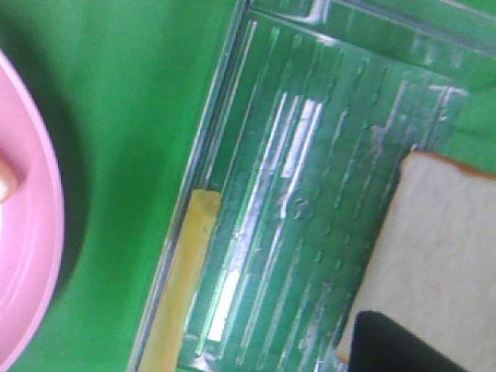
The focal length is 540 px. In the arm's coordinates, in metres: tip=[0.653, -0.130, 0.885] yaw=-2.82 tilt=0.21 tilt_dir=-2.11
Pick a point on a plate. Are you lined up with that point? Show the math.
Plate: at (3, 265)
Where the gripper would land: (125, 215)
Offset right in the picture ≈ -0.051 m
Offset up in the picture ≈ -0.018 m
Picture right, in the arm's axes = (cos(yaw), sin(yaw)) = (cos(-2.82), sin(-2.82)) = (-0.949, -0.316)
Picture up, in the arm's axes = (-sin(yaw), cos(yaw)) = (0.316, -0.949)
Move = offset right × picture right + offset up × picture up = -0.051 × (-0.949, -0.316) + (-0.018) × (0.316, -0.949) = (0.043, 0.033) m
New position = tip + move = (0.653, -0.130) + (0.043, 0.033) = (0.696, -0.097) m
Length of the move = √(0.043² + 0.033²) = 0.054 m
Lined up (within 0.02 m)? 0.054 ≥ 0.02, so no
